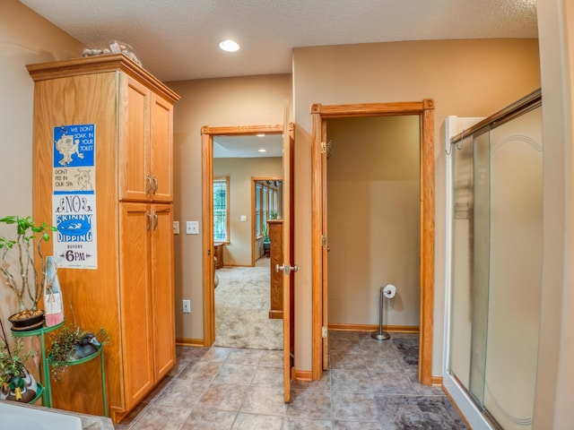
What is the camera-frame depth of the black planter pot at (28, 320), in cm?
136.1
